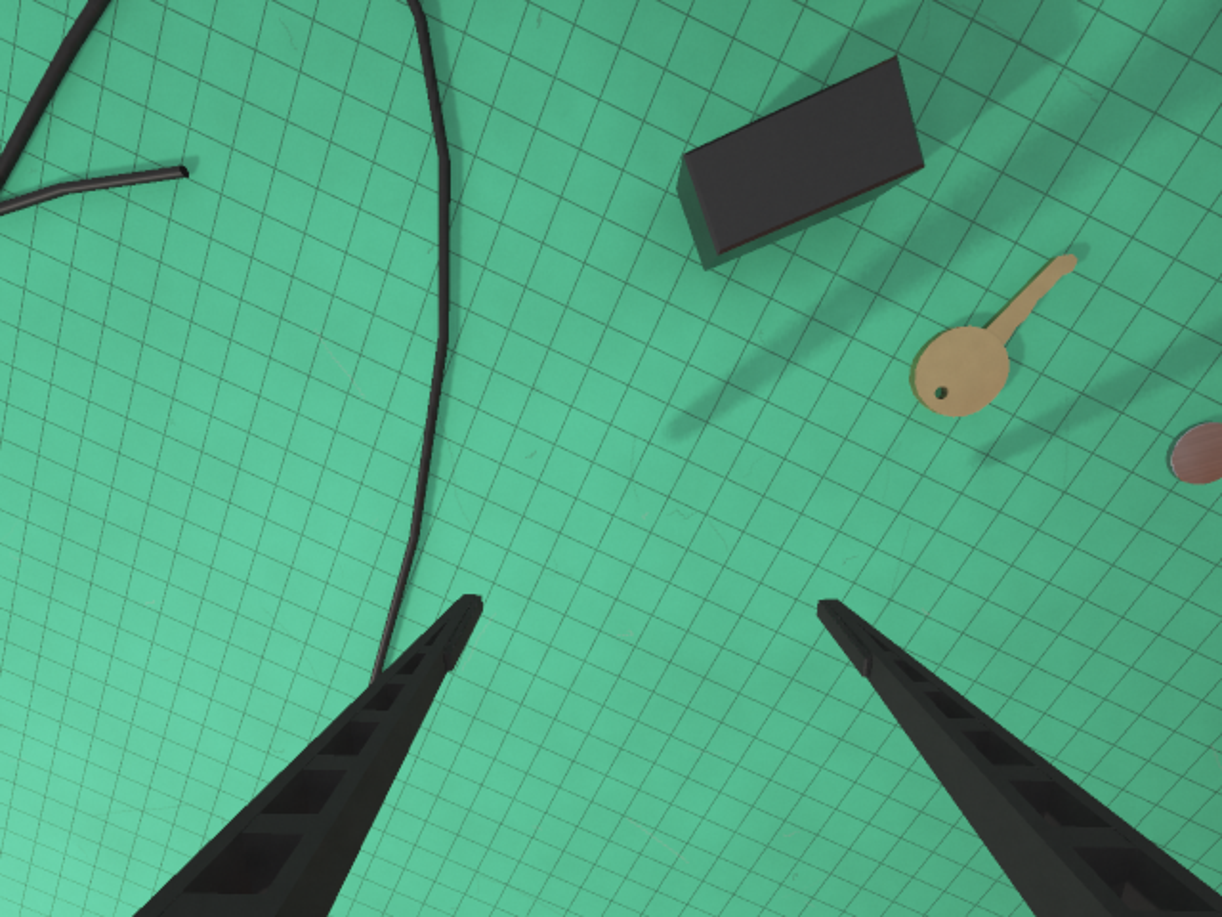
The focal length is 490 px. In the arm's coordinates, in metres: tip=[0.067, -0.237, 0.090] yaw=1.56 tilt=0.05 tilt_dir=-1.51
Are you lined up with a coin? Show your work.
Coin: pixel (1196, 453)
Going straight down, the gripper lands at: (648, 554)
Error right in the image ≈ 0.170 m
Error up in the image ≈ 0.041 m
Image right, in the arm's axes = (cos(yaw), sin(yaw)) = (cos(1.56), sin(1.56)) = (0.011, 1.000)
Image up, in the arm's axes = (-sin(yaw), cos(yaw)) = (-1.000, 0.011)
Move = error right × image right + error up × image up = 0.170 × (0.011, 1.000) + 0.041 × (-1.000, 0.011) = (-0.039, 0.170) m
Goal = tip + move = (0.067, -0.237) + (-0.039, 0.170) = (0.028, -0.067) m
Distance to move = √((-0.039)² + 0.170²) = 0.174 m
Lined up (within 0.02 m)? 0.174 ≥ 0.02, so no
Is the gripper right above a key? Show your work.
Key: pixel (978, 352)
Going straight down, the gripper lands at: (648, 554)
Error right in the image ≈ 0.098 m
Error up in the image ≈ 0.071 m
Image right, in the arm's axes = (cos(yaw), sin(yaw)) = (cos(1.56), sin(1.56)) = (0.011, 1.000)
Image up, in the arm's axes = (-sin(yaw), cos(yaw)) = (-1.000, 0.011)
Move = error right × image right + error up × image up = 0.098 × (0.011, 1.000) + 0.071 × (-1.000, 0.011) = (-0.070, 0.099) m
Goal = tip + move = (0.067, -0.237) + (-0.070, 0.099) = (-0.003, -0.138) m
Distance to move = √((-0.070)² + 0.099²) = 0.121 m
Lined up (within 0.02 m)? 0.121 ≥ 0.02, so no
